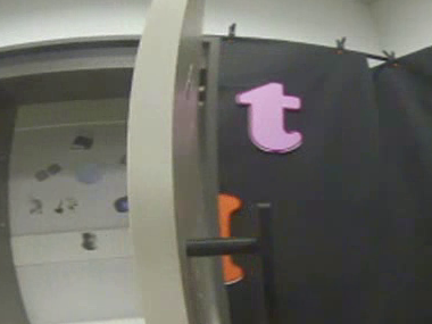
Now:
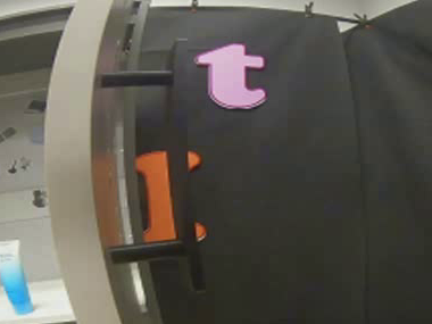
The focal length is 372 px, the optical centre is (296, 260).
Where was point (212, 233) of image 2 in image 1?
[247, 275]
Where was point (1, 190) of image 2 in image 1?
[47, 230]
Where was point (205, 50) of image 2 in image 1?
[245, 88]
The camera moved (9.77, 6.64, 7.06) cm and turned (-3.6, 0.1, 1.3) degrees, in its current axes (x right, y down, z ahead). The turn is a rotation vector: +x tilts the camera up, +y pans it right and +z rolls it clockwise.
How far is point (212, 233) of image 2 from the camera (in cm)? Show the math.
In image 1: (247, 275)
Lens distortion: too large to triangulate
Depth ≈ 111.4 cm
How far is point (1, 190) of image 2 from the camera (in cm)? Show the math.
In image 1: (47, 230)
Lens distortion: too large to triangulate
Depth ≈ 60.5 cm
